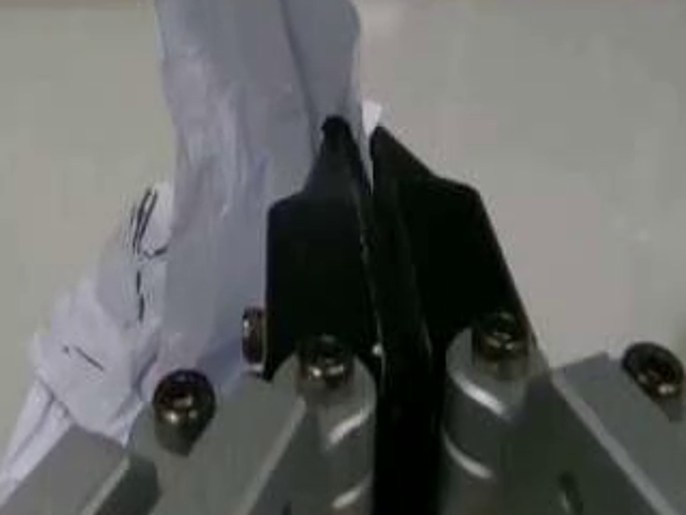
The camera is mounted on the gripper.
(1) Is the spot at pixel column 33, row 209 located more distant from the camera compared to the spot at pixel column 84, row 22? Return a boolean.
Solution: false
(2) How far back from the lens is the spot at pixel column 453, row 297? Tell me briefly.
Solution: I'd say 10.3 centimetres.
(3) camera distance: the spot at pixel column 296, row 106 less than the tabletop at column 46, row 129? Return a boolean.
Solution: true
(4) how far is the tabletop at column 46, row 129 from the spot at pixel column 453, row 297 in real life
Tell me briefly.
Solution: Best guess: 28.9 centimetres.
